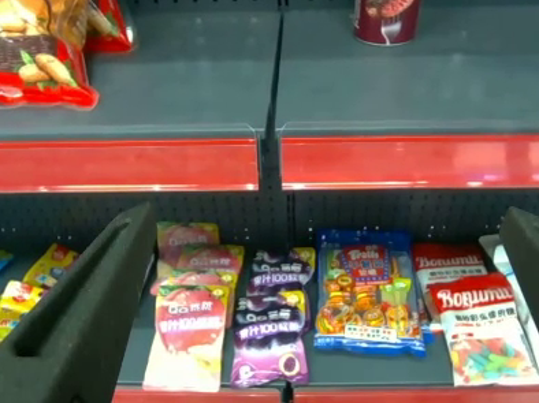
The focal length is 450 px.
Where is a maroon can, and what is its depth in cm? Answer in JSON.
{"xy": [400, 14], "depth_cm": 44.4}
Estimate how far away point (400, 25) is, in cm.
45.1
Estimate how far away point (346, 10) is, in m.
0.542
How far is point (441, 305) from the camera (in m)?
0.684
